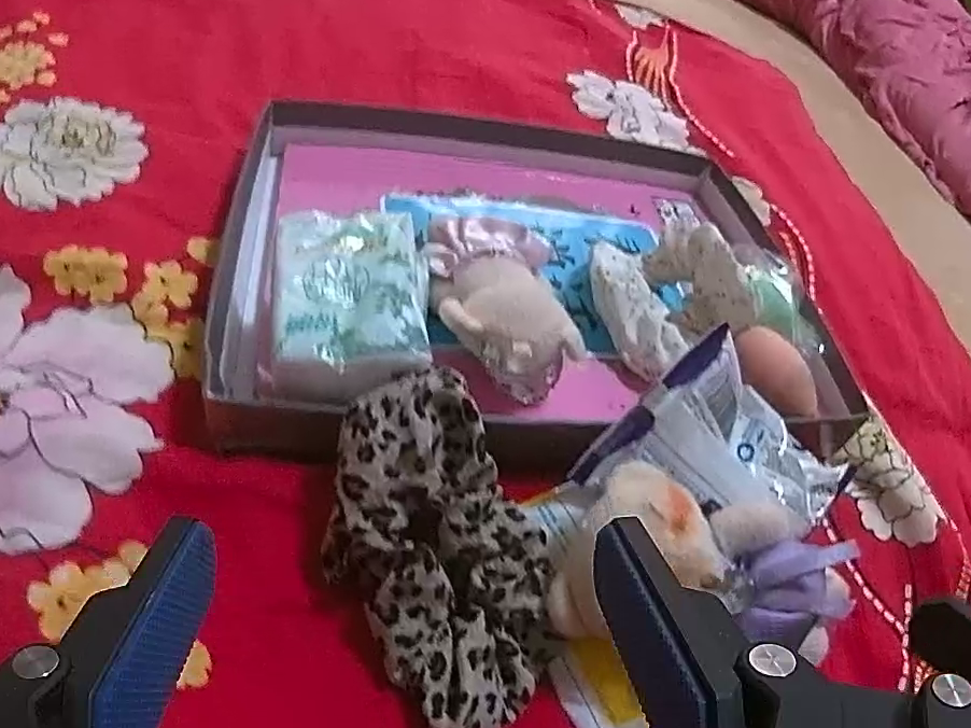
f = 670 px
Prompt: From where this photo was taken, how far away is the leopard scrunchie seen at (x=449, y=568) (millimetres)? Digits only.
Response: 215

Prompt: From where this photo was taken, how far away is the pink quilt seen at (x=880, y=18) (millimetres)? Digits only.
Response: 725

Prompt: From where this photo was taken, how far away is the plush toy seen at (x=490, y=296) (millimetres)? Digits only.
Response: 268

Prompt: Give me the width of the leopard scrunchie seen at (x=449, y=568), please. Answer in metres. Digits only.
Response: 0.061

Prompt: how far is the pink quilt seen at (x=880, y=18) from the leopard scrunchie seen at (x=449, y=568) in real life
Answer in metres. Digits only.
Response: 1.038

